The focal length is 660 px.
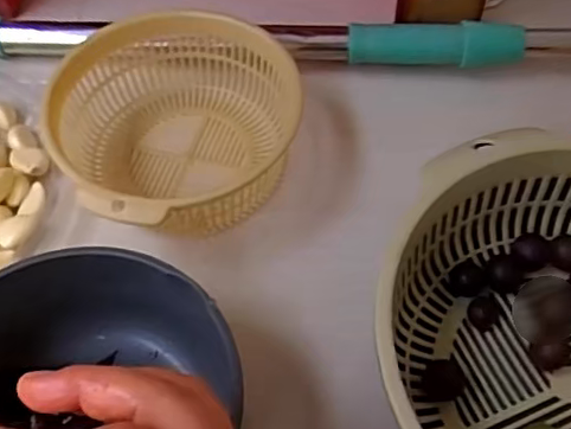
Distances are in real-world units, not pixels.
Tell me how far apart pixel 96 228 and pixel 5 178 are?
2.53 inches

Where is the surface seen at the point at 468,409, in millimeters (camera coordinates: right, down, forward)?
(100, 106, 356)

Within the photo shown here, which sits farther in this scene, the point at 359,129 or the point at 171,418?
the point at 359,129

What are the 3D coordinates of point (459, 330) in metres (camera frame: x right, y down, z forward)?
(0.101, 0.067, 0.380)

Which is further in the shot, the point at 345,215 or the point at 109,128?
the point at 109,128

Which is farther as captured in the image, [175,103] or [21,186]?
[175,103]

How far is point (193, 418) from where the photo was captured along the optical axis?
22.8cm

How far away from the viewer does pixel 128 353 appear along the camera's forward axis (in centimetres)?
37.5

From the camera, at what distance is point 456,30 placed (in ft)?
1.53

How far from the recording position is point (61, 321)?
0.36m

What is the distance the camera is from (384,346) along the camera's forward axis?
0.978 feet

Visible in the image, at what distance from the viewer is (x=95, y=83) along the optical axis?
1.468ft

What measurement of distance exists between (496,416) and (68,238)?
10.83 inches

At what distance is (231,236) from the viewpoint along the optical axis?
1.387ft

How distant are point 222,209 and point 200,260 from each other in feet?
0.14

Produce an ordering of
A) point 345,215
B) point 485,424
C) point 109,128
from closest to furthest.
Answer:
point 485,424, point 345,215, point 109,128

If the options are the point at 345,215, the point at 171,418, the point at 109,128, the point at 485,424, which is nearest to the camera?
the point at 171,418

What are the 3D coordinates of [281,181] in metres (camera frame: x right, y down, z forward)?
(-0.003, -0.022, 0.447)

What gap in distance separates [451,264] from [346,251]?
0.06 meters

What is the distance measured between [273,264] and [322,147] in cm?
10.0

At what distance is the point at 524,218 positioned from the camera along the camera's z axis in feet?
1.32

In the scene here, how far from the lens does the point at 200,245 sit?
418 millimetres

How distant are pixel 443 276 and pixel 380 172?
0.09m
